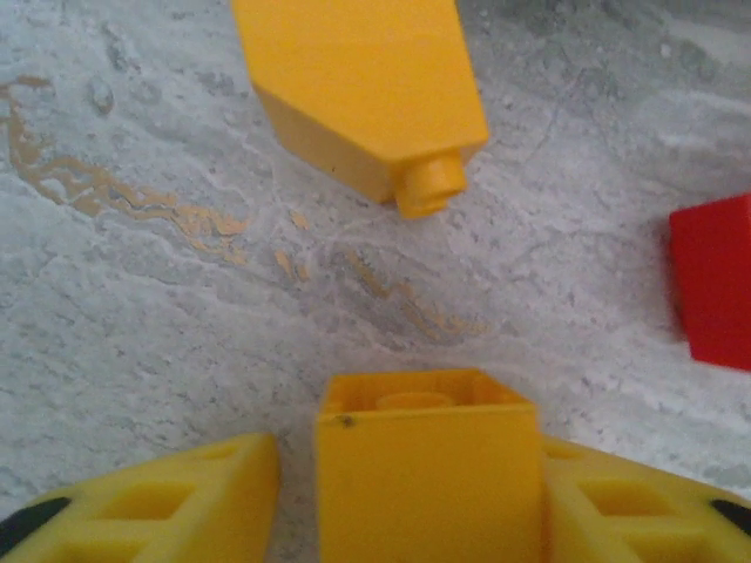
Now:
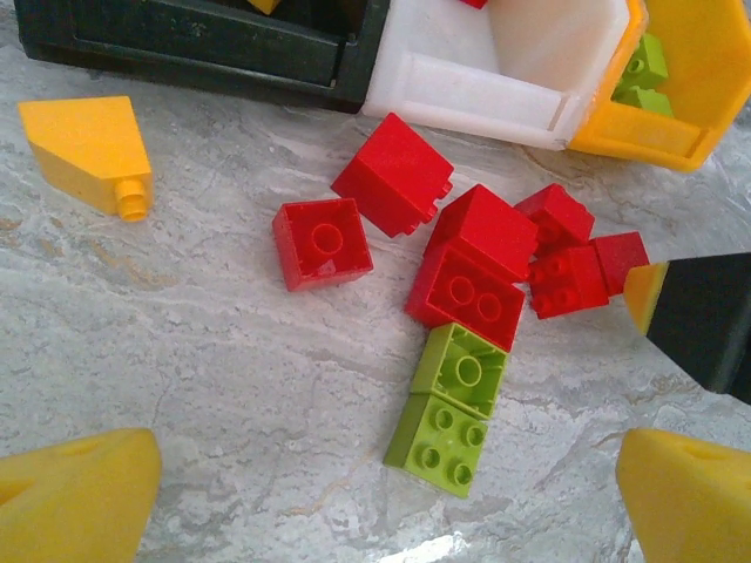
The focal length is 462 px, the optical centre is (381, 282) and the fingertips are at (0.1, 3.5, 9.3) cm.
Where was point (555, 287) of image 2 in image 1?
out of view
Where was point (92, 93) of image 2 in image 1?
out of view
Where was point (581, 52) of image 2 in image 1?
out of view
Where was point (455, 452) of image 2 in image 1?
out of view
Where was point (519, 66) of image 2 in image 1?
out of view
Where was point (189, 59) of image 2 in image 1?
out of view
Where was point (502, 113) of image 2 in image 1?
out of view
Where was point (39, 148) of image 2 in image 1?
[269, 96]
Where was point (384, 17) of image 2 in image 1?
out of view
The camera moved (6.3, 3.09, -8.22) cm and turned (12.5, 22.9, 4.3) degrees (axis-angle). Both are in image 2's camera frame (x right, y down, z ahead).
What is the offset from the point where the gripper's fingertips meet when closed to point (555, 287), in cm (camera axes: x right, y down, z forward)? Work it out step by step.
Same point in image 1: out of view, so can't triangulate
Depth by eye ≈ 23.5 cm
Right of the camera = (x − centre x) × depth / focal length = (555 − 381) × 23.5 / 462 = 8.9 cm
Down from the camera = (y − centre y) × depth / focal length = (287 − 282) × 23.5 / 462 = 0.3 cm
Offset = (right, down, depth) − fingertips = (8.9, 0.3, 23.5) − (0.1, 3.5, 9.3) = (8.8, -3.2, 14.2) cm
Between the fingers? no
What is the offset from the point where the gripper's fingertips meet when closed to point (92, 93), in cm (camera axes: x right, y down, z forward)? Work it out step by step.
Same point in image 1: out of view, so can't triangulate
Depth by eye ≈ 18.0 cm
Right of the camera ≈ -11.4 cm
Down from the camera ≈ -7.5 cm
Offset = (right, down, depth) − fingertips = (-11.4, -7.5, 18.0) − (0.1, 3.5, 9.3) = (-11.5, -11.0, 8.7) cm
Between the fingers? no
